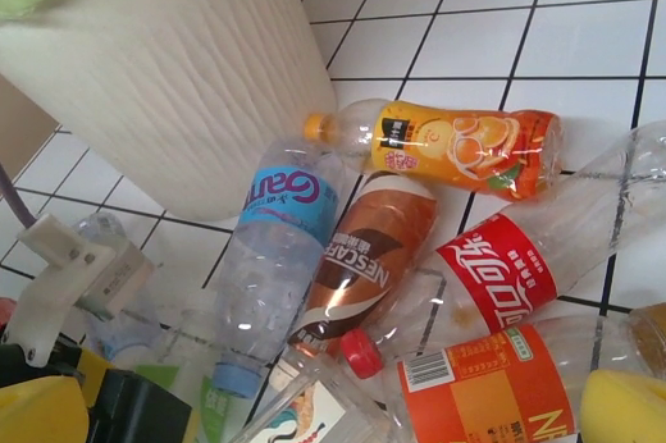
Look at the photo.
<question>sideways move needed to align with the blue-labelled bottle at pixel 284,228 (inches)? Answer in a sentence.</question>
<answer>The arm's lateral step to align the jaws with the blue-labelled bottle at pixel 284,228 is 1.1 inches left.</answer>
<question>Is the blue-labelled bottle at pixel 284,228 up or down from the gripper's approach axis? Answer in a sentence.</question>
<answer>In the gripper's frame, the vertical direction toward the blue-labelled bottle at pixel 284,228 is down.</answer>
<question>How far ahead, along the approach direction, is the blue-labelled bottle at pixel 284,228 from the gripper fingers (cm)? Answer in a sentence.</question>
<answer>Measured along the approach axis, the fingertips are short of the blue-labelled bottle at pixel 284,228 by 24.5 centimetres.</answer>
